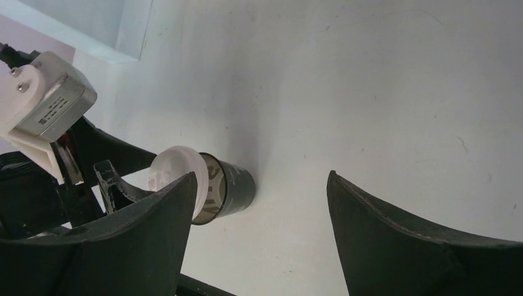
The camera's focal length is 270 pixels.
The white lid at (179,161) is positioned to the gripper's left.
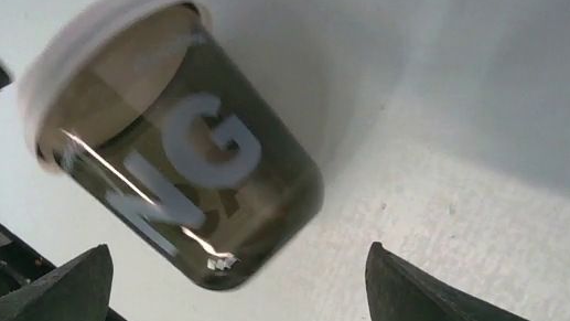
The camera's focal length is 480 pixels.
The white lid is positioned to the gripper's left.
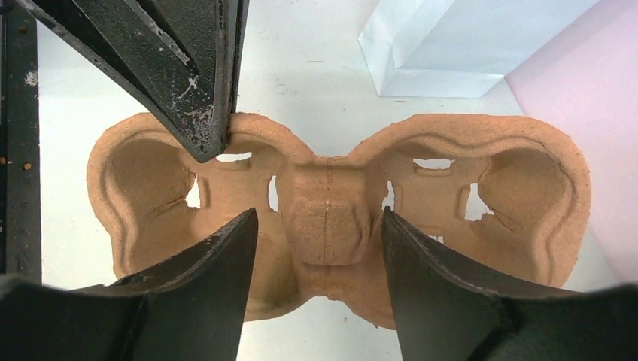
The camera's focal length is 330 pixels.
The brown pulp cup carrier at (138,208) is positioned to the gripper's left.
